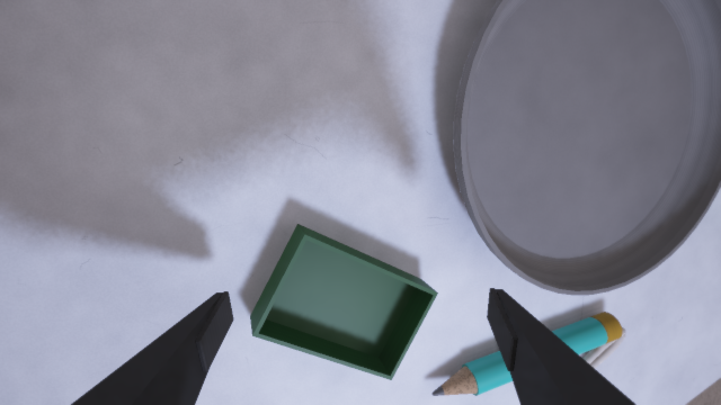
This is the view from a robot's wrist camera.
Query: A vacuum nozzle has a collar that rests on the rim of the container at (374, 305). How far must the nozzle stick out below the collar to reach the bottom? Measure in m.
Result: 0.018
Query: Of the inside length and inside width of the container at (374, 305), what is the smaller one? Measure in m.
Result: 0.049
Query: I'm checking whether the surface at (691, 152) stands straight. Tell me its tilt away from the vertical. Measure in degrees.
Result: 57
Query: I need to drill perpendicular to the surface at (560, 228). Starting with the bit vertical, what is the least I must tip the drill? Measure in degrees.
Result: 0
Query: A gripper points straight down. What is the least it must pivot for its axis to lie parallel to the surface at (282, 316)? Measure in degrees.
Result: 89
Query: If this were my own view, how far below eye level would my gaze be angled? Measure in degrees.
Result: 69
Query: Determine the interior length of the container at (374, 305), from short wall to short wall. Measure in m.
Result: 0.075
